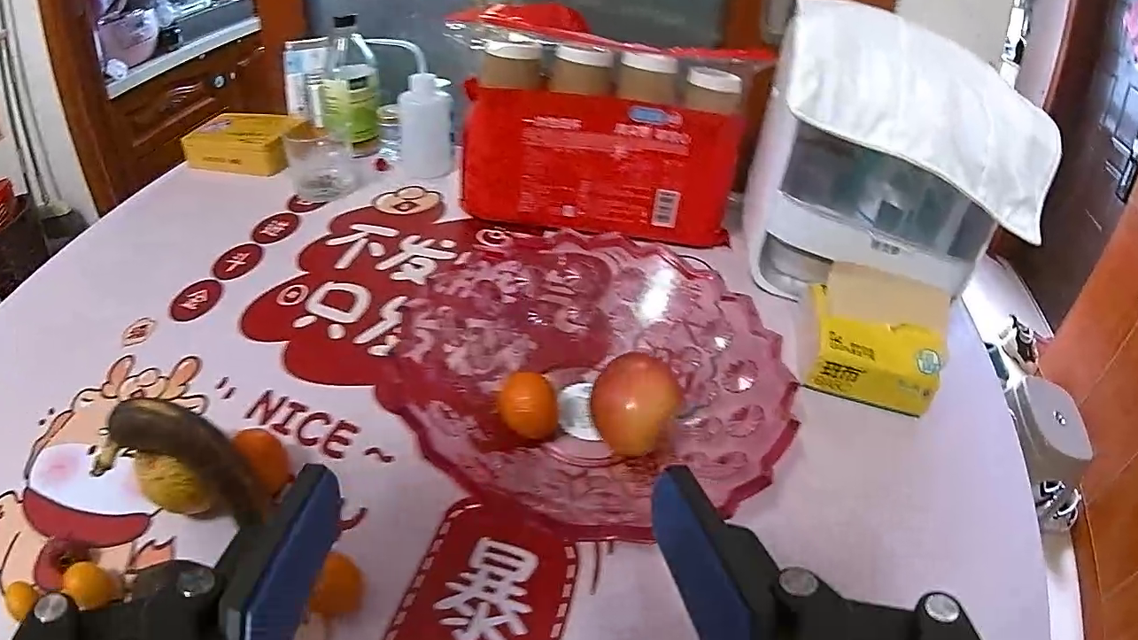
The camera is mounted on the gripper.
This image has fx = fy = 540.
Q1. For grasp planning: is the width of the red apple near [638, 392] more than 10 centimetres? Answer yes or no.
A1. No.

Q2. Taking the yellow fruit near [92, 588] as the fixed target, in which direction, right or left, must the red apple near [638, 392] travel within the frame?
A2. Left.

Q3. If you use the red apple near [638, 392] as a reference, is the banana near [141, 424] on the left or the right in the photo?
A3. Left.

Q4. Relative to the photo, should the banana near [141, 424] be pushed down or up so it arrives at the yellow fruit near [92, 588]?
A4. Down.

